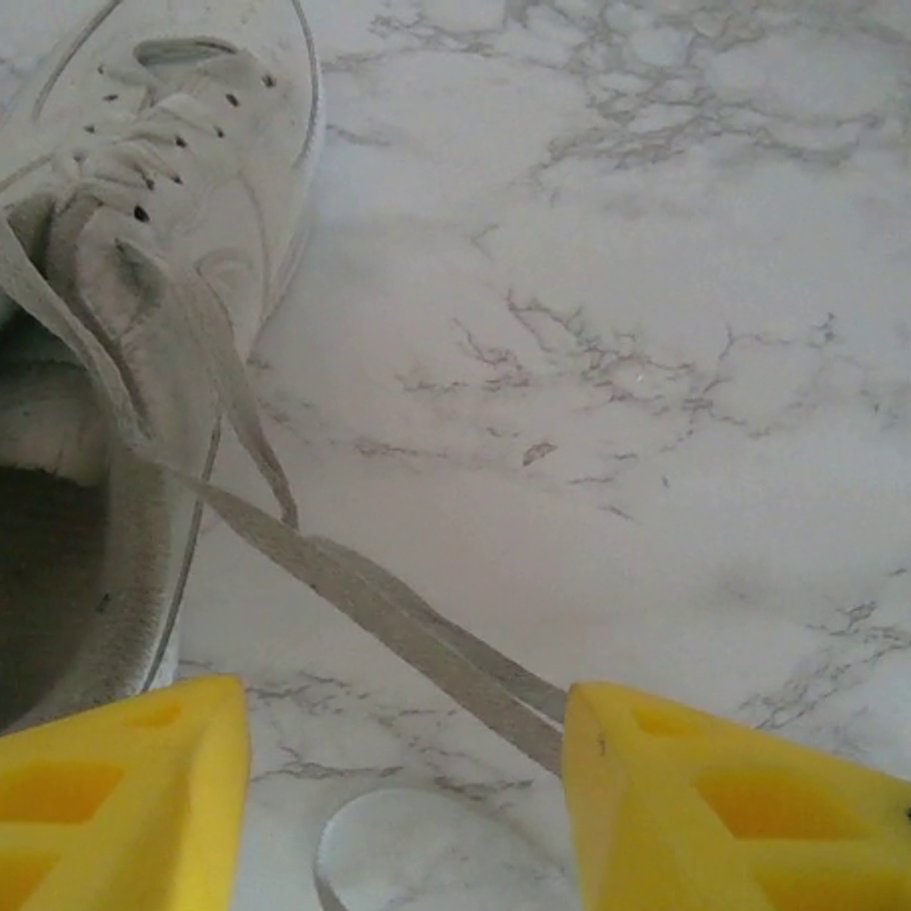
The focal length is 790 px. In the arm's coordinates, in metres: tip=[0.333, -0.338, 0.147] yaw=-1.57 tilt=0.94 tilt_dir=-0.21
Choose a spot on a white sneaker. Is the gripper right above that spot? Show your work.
White sneaker: at (165, 181)
Where the gripper would land: (277, 764)
Gap right in the picture ~ -0.044 m
Gap up in the picture ~ 0.115 m
Picture right, in the arm's axes = (cos(yaw), sin(yaw)) = (cos(-1.57), sin(-1.57)) = (0.001, -1.000)
Picture up, in the arm's axes = (-sin(yaw), cos(yaw)) = (1.000, 0.001)
Move = gap right * picture right + gap up * picture up = -0.044 * (0.001, -1.000) + 0.115 * (1.000, 0.001) = (0.115, 0.044) m
New position = tip + move = (0.333, -0.338) + (0.115, 0.044) = (0.448, -0.294) m
Length of the move = sqrt(0.115**2 + 0.044**2) = 0.123 m
Lined up (within 0.02 m)? 0.123 >= 0.02, so no
